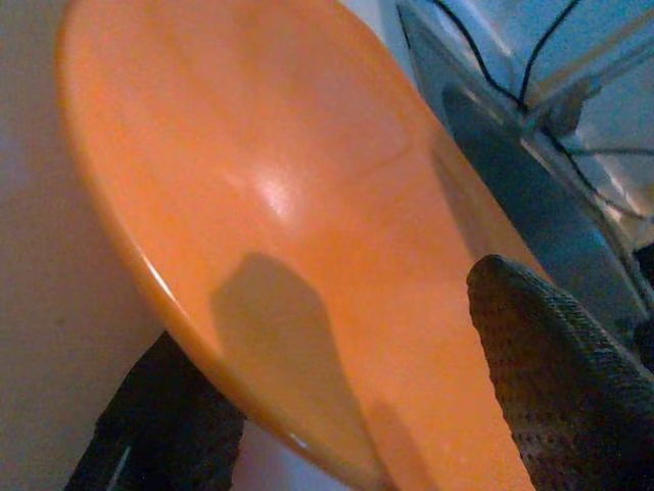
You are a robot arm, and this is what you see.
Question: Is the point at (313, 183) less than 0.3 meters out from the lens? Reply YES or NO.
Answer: YES

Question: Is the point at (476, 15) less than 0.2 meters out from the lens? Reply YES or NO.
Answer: NO

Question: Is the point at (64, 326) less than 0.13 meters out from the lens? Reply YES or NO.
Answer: YES

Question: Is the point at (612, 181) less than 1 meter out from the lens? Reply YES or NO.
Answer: YES

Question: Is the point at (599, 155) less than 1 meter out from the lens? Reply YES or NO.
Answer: YES

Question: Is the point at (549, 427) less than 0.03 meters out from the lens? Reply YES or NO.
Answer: NO

